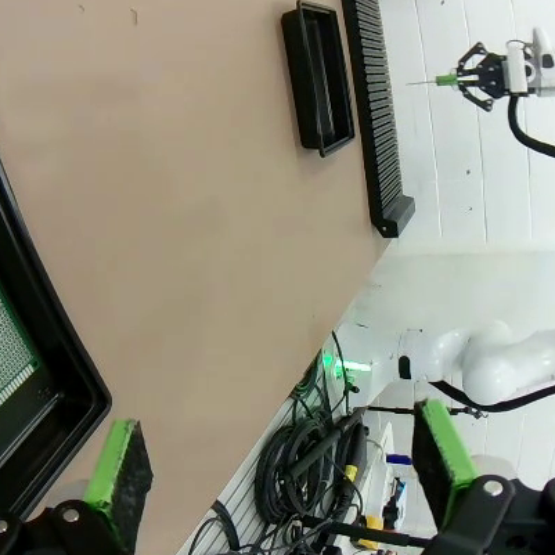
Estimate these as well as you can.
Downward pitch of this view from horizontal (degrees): 27°
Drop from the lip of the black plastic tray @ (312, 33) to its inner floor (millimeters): 24 mm
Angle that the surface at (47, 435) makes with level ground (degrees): 69°
